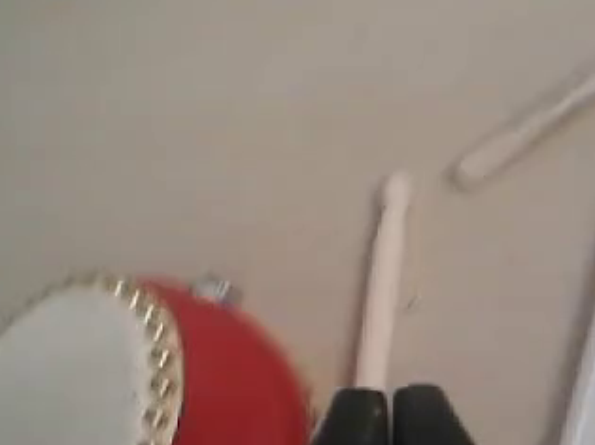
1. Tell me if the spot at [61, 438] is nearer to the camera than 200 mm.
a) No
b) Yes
a) No
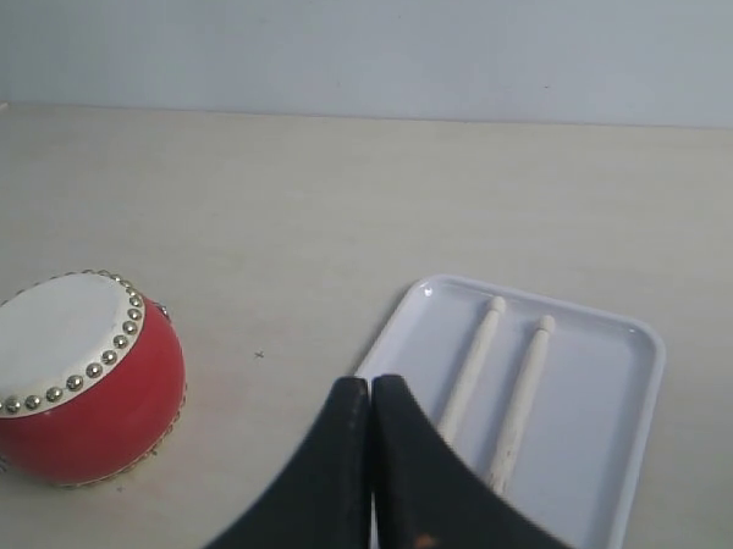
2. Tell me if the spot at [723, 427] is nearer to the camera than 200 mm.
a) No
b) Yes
a) No
